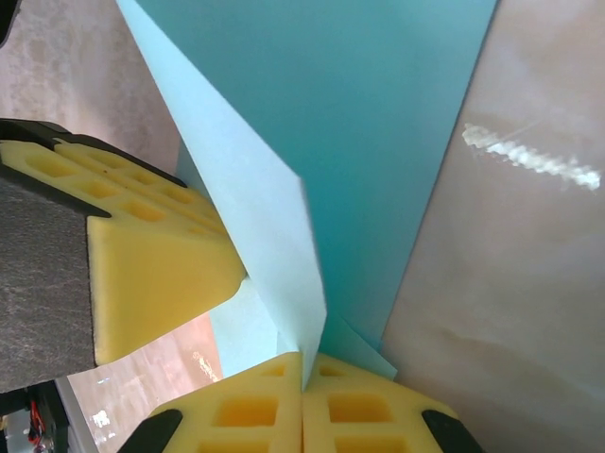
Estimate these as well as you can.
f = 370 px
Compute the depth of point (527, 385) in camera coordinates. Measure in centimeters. Point (527, 385) sits 6.1 centimeters from the camera.
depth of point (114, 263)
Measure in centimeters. The range from the camera to point (114, 263) is 7.6 centimeters.
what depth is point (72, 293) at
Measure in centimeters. The distance between the lens and point (72, 293) is 7.4 centimeters.
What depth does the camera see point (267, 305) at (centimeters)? Point (267, 305) has a depth from the camera of 10.1 centimeters.
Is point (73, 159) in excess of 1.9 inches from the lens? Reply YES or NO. YES
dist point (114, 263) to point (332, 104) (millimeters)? Point (114, 263) and point (332, 104) are 57 millimeters apart.
